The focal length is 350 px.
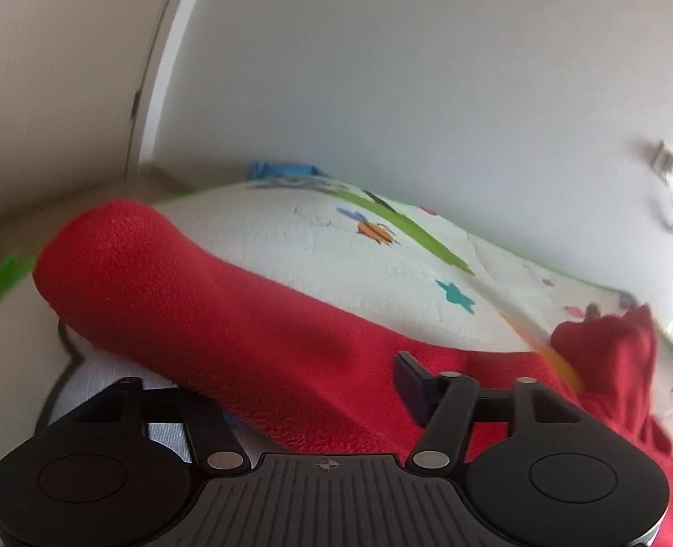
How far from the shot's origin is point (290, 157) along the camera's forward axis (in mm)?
935

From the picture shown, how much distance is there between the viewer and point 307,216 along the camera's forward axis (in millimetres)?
315

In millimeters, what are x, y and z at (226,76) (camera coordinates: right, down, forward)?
(-321, -585, 893)

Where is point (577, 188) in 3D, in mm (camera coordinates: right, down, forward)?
(591, -209, 695)

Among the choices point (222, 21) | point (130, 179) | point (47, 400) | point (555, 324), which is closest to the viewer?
point (47, 400)

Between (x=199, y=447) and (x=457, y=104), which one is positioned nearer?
(x=199, y=447)

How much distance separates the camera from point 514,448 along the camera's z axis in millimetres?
61

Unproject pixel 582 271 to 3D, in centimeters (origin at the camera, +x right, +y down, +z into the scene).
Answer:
(64.3, -0.7, 75.8)

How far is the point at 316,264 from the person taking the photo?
0.840 ft

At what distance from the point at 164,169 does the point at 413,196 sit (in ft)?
2.82

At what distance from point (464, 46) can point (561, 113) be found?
0.28 meters

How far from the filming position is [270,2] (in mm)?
756

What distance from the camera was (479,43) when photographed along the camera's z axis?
65.1 cm

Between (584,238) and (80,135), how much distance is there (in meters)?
1.45

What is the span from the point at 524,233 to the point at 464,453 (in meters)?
0.86

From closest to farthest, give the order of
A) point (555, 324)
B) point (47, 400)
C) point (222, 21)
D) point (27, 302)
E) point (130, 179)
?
point (47, 400) → point (27, 302) → point (555, 324) → point (222, 21) → point (130, 179)

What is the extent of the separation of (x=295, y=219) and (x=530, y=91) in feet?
2.35

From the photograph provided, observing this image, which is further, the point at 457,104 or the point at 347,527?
the point at 457,104

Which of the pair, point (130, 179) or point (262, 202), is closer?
point (262, 202)

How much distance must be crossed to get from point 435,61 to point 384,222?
1.883ft

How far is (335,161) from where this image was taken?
0.90 m

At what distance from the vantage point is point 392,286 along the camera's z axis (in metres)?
0.28

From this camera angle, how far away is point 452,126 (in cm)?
76.2
